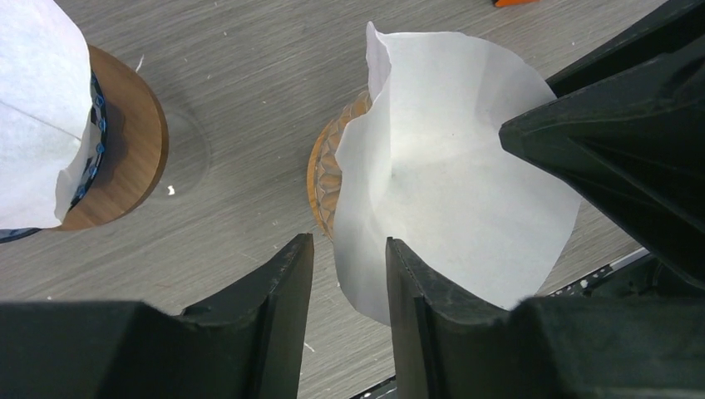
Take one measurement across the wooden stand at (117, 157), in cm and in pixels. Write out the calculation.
True size ≈ 8.2 cm
Endpoints: (106, 222), (133, 70)
Apparent size = sqrt((133 - 106)^2 + (222 - 70)^2) = 154 px
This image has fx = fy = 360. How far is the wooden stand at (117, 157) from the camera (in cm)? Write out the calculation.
Distance = focal length * true size / apparent size = 360 * 8.2 / 154 = 19.2 cm
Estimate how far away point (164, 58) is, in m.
0.322
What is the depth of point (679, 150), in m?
0.086
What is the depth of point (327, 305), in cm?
35.7
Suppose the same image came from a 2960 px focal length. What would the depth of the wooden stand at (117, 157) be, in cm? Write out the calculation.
Distance = focal length * true size / apparent size = 2960 * 8.2 / 154 = 157.6 cm
